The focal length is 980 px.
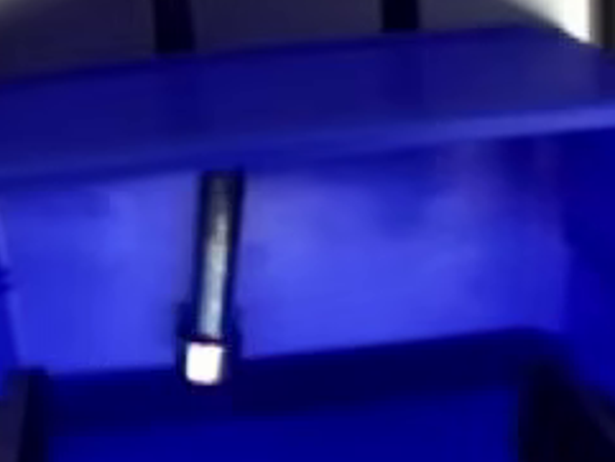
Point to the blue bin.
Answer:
[315, 62]

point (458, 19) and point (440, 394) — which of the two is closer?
point (458, 19)

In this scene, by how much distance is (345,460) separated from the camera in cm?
21.8

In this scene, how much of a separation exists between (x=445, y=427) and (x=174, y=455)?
0.064 meters

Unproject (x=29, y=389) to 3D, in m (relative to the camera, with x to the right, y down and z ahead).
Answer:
(-0.044, 0.025, 0.150)

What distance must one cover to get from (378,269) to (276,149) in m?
0.095

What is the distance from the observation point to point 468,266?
23.7cm

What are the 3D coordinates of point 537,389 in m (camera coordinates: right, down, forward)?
(0.041, 0.027, 0.169)

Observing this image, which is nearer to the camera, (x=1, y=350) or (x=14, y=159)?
(x=14, y=159)

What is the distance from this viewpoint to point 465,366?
241 mm

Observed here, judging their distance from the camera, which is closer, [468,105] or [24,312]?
[468,105]

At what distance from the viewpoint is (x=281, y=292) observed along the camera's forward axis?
0.764 feet

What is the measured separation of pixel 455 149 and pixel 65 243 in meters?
0.093

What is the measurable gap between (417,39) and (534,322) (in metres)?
0.081

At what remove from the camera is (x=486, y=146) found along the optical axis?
0.742ft

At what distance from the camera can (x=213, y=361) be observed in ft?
0.738

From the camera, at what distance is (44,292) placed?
224 mm

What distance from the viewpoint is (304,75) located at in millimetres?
179
